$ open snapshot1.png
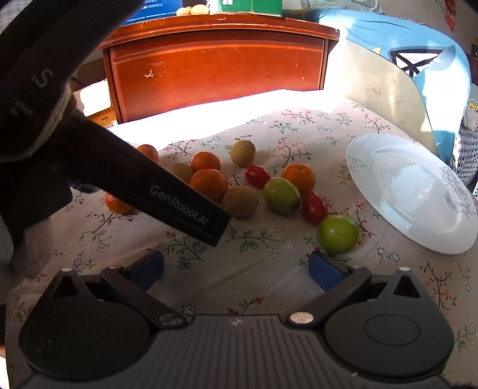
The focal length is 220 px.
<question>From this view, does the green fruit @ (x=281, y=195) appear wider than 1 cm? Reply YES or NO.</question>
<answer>YES</answer>
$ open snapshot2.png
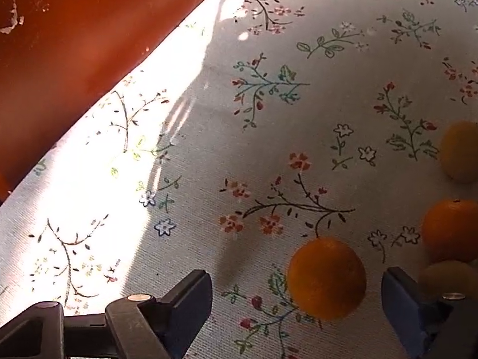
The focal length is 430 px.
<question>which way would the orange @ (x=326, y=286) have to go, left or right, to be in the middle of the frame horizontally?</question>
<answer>left</answer>
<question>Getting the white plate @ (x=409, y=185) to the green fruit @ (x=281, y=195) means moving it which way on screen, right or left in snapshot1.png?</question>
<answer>left</answer>
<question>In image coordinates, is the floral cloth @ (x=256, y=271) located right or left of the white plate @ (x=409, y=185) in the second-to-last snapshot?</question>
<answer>left</answer>
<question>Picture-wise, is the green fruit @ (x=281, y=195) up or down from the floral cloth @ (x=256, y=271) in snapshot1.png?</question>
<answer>up</answer>
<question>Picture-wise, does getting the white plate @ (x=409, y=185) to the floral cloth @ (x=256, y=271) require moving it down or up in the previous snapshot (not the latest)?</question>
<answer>down</answer>
